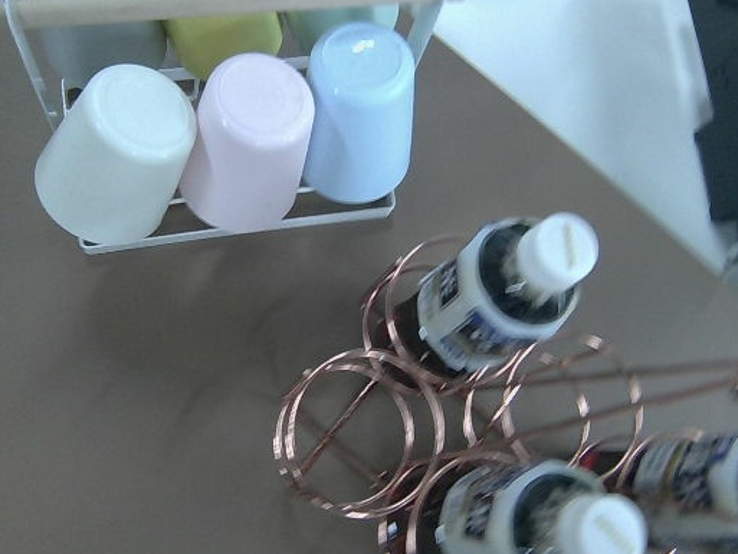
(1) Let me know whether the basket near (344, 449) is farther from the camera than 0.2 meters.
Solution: yes
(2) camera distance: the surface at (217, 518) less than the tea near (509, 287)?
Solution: no
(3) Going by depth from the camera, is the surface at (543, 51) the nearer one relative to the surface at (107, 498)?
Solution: no
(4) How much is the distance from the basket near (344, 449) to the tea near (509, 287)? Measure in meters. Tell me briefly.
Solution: It's about 0.197 meters.
